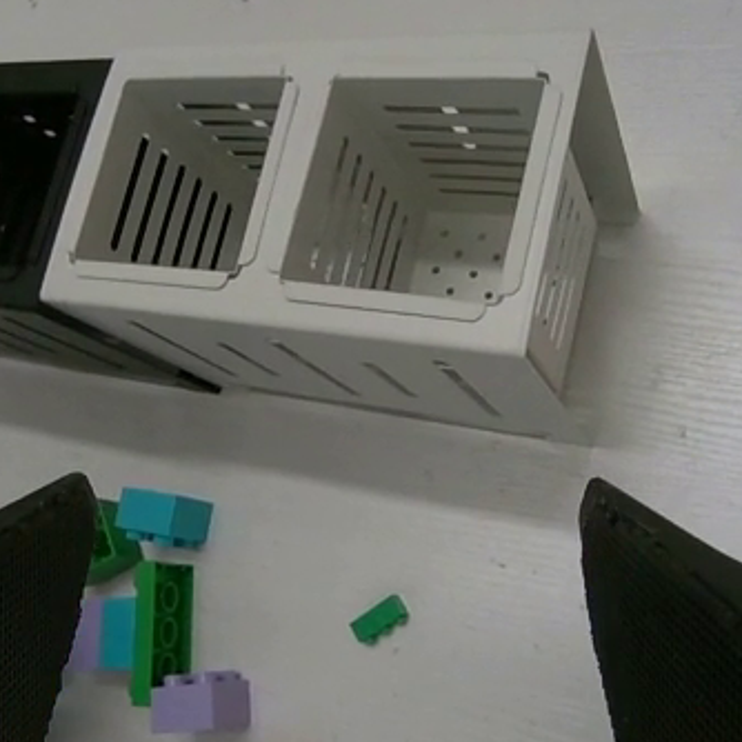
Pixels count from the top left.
- Hit the purple brick at (196,703) sideways toward the nearest side edge of the frame. Which way is that, left or right?
A: right
B: left
- B: left
- Reading the photo left to right like a line of English text, do you come to the green brick at (165,585) before or after the photo's centre?
A: after
B: before
- B: before
